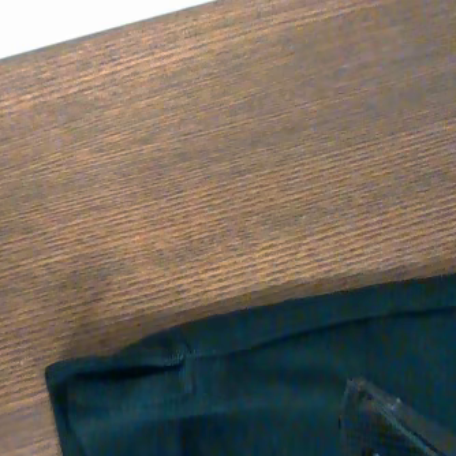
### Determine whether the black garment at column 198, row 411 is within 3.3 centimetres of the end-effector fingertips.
nope

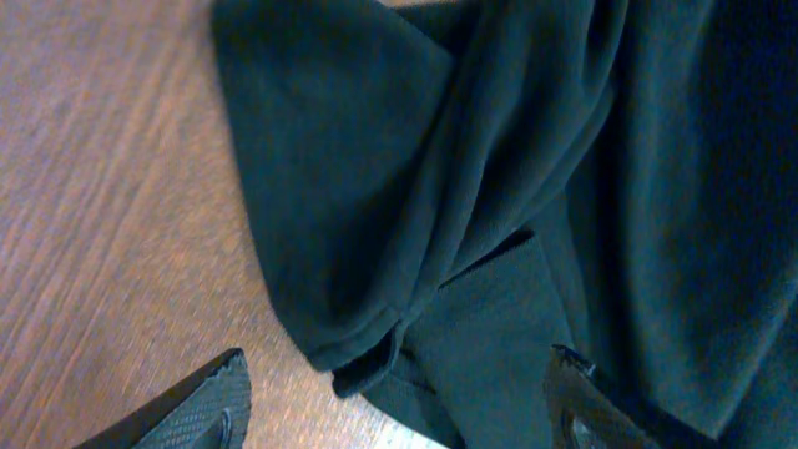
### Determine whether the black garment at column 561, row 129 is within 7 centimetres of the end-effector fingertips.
nope

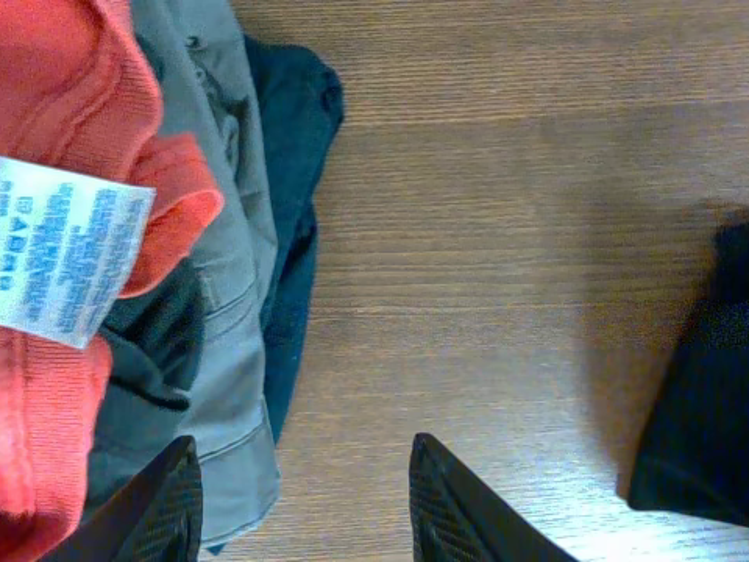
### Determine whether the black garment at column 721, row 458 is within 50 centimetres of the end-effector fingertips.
yep

